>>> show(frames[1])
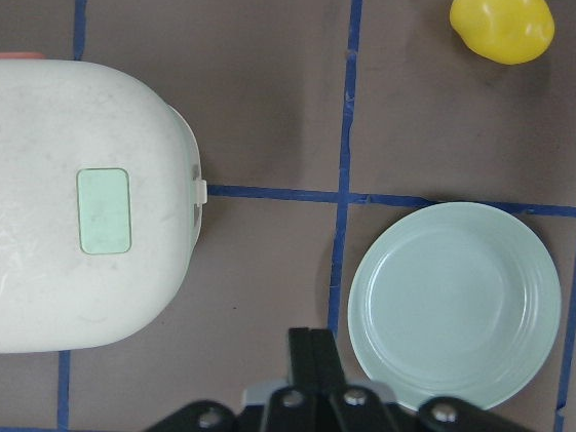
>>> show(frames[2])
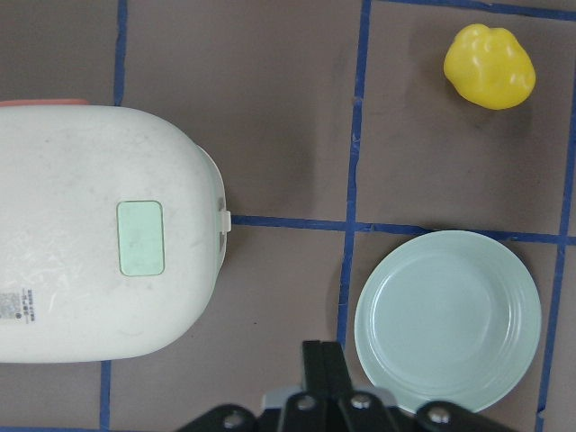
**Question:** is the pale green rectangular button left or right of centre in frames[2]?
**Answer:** Left.

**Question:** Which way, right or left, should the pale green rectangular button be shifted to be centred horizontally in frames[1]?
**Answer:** Right.

